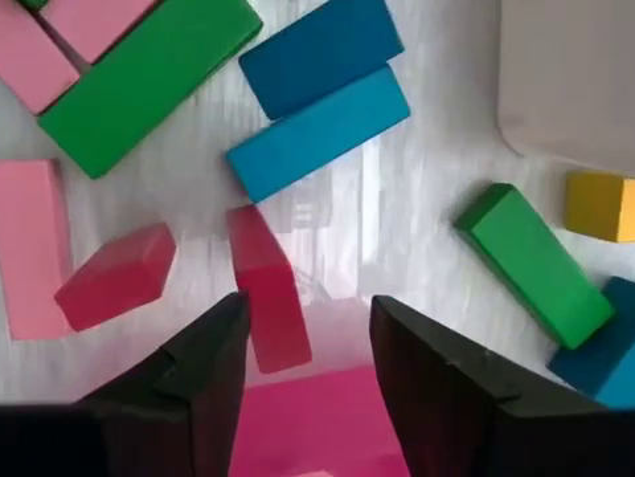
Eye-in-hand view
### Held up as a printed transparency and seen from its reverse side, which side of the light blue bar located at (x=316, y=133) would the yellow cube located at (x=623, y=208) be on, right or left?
left

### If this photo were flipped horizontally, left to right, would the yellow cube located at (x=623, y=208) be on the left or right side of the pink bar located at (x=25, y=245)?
left

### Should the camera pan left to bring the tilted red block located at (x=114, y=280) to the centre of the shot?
yes

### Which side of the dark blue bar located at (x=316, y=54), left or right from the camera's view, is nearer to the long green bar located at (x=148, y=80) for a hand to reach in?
left

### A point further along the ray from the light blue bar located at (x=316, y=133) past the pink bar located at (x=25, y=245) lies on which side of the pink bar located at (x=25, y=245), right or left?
left

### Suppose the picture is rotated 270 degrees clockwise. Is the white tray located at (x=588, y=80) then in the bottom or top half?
top

